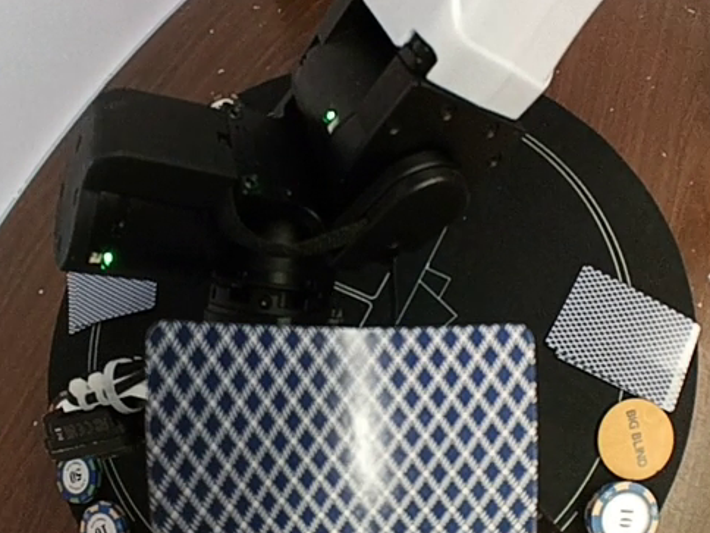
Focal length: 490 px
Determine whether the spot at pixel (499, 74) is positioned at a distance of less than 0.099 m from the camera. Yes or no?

No.

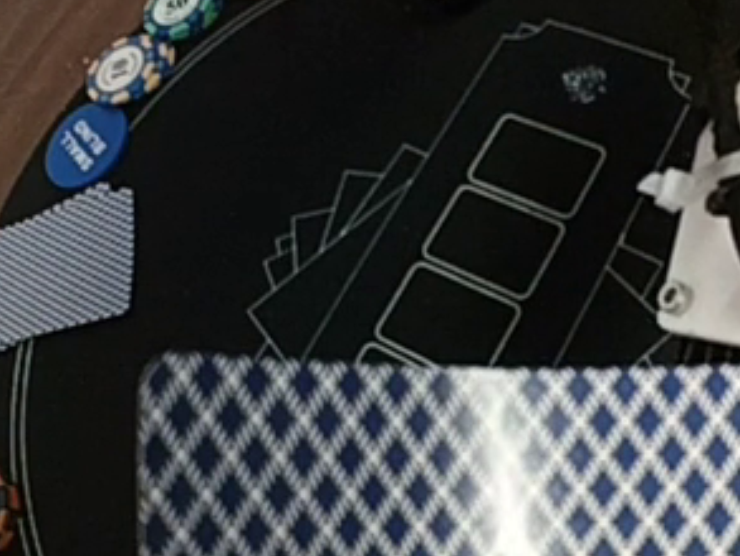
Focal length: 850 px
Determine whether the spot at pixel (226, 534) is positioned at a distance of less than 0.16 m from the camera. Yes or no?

Yes.

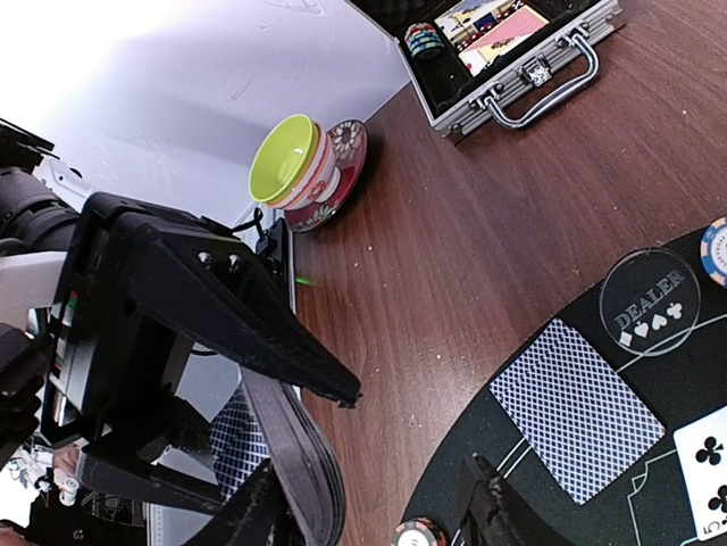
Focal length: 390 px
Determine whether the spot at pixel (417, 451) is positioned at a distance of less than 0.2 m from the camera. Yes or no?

No.

